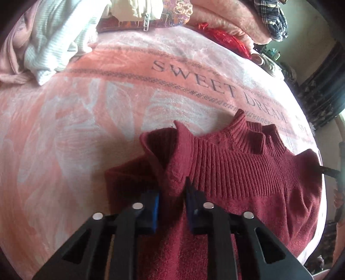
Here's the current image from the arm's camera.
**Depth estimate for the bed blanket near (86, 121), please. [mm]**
Roughly 144 millimeters

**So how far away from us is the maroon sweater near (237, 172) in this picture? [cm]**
Roughly 15.2 centimeters

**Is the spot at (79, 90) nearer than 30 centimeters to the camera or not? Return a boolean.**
True

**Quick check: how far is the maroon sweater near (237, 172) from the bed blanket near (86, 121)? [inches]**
Roughly 8.1 inches

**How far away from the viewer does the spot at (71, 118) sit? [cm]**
Roughly 14.0 centimeters

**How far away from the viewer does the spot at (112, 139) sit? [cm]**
Roughly 14.4 centimeters

